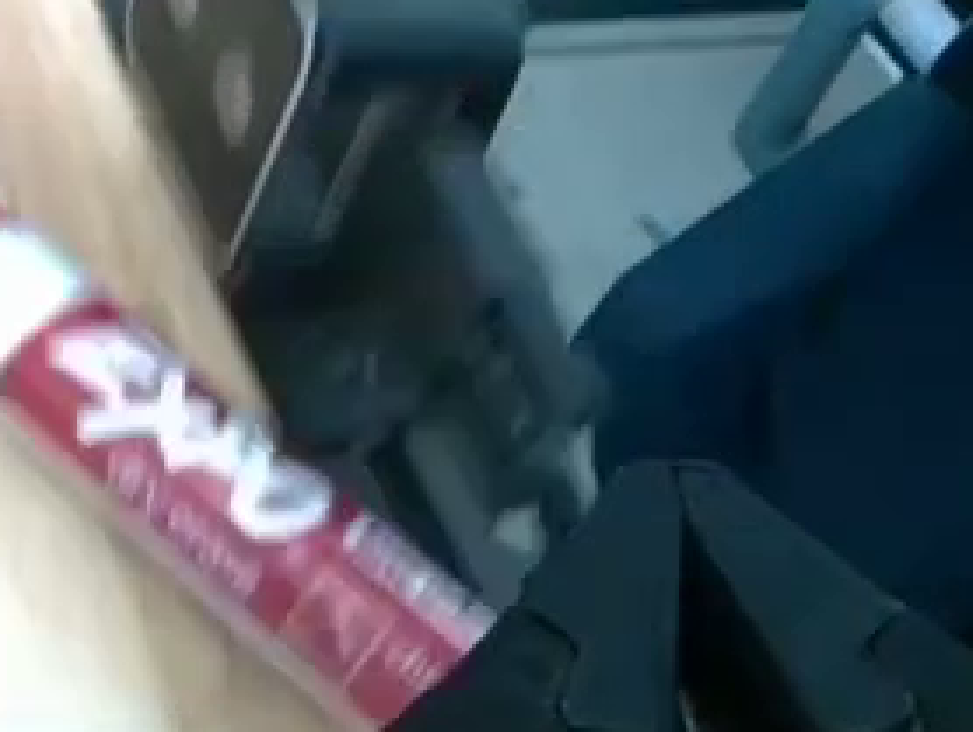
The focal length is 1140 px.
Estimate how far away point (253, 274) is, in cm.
13.6
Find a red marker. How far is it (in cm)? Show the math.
Pixel: (113, 418)
Endpoints: (61, 457), (159, 343)
Apparent size = sqrt((159 - 61)^2 + (457 - 343)^2) = 150 px
Real size ≈ 1.6 cm
Depth = focal length * real size / apparent size = 1140 * 1.6 / 150 = 12.2 cm
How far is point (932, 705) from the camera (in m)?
0.06
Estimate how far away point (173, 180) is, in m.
0.16
